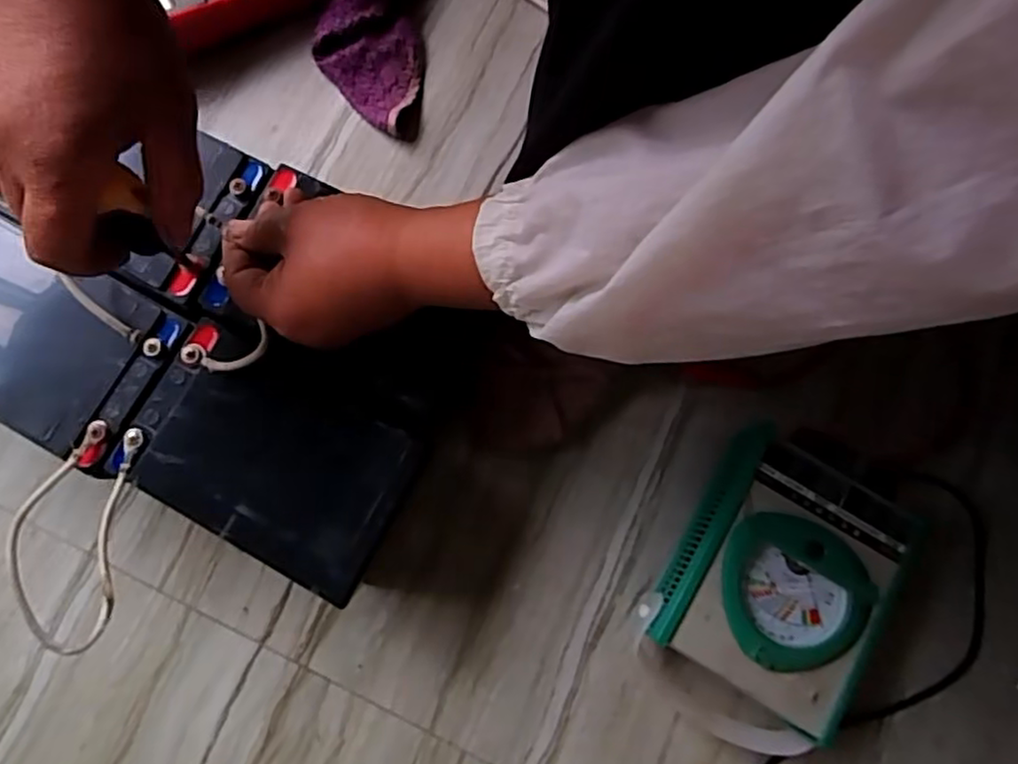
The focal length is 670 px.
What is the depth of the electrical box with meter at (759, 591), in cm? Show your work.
Opposite edges: (853, 475), (706, 729)
Physical size ≈ 18.3 cm
Size in the image = √((853 − 706)² + (729 − 475)²) = 293 px
Distance = focal length × physical size / size in the image = 670 × 18.3 / 293 = 41.8 cm
